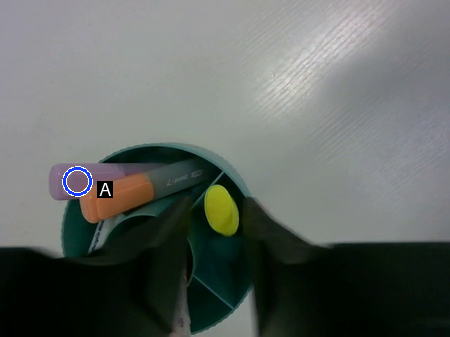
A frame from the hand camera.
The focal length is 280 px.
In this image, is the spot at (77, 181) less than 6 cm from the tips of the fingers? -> no
